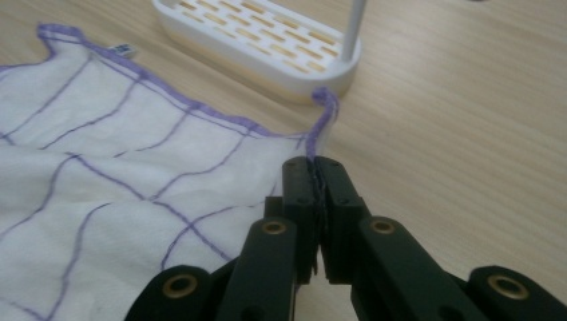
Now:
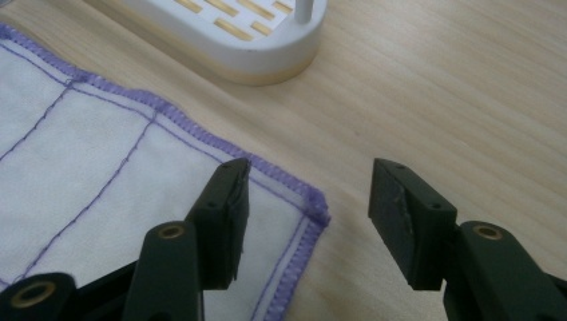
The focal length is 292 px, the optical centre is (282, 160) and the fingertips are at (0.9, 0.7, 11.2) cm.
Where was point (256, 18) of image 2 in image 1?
[309, 58]
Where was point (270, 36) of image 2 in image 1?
[325, 70]
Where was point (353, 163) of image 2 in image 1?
[387, 155]
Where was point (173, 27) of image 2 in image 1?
[257, 68]
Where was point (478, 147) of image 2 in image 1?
[476, 141]
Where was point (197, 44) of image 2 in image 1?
[274, 79]
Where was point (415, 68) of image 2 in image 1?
[424, 89]
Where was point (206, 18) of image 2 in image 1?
[276, 60]
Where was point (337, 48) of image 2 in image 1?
[367, 77]
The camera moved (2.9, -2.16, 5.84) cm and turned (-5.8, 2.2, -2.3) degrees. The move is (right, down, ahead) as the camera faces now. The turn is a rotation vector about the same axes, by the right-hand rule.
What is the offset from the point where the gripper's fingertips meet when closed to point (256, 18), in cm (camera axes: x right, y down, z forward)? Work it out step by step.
Match in image 1: (309, 58)
Lens distortion: small
Without the rotation = (309, 58) rotated by (5.8, -2.2, 2.3) degrees = (303, 25)
Disparity in x = 303 − 256 = 47 px
Pixels from centre = 303 − 282 = 21 px
Depth = (focal length × move right − pixels from centre × move ahead) ÷ disparity = (292 × 2.9 − 21 × 5.84) ÷ 47 = (846.8 − 122.64) ÷ 47 = 724.16 ÷ 47 = 15.4 cm
Right of the camera = (x − centre x) × depth ÷ focal length = (256 − 282) × 15.4 ÷ 292 = -1.4 cm
Down from the camera = (y − centre y) × depth ÷ focal length = (18 − 160) × 15.4 ÷ 292 = -7.5 cm
From the fingertips = (right, down, depth) − fingertips = (-1.4, -7.5, 15.4) − (0.9, 0.7, 11.2) = (-2.3, -8.2, 4.2) cm
If I closed now, would that point be between the fingertips? no
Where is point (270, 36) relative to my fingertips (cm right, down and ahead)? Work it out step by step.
Match in image 1: (325, 70)
Lens distortion: small
Without the rotation = (325, 70) rotated by (5.8, -2.2, 2.3) degrees = (319, 39)
Disparity in x = 319 − 270 = 49 px
Pixels from centre = 319 − 282 = 37 px
Depth = (focal length × move right − pixels from centre × move ahead) ÷ disparity = (292 × 2.9 − 37 × 5.84) ÷ 49 = (846.8 − 216.08) ÷ 49 = 630.72 ÷ 49 = 12.9 cm
Right of the camera = (x − centre x) × depth ÷ focal length = (270 − 282) × 12.9 ÷ 292 = -0.5 cm
Down from the camera = (y − centre y) × depth ÷ focal length = (36 − 160) × 12.9 ÷ 292 = -5.5 cm
From the fingertips = (right, down, depth) − fingertips = (-0.5, -5.5, 12.9) − (0.9, 0.7, 11.2) = (-1.4, -6.2, 1.7) cm
If I closed now, would that point be between the fingertips? no
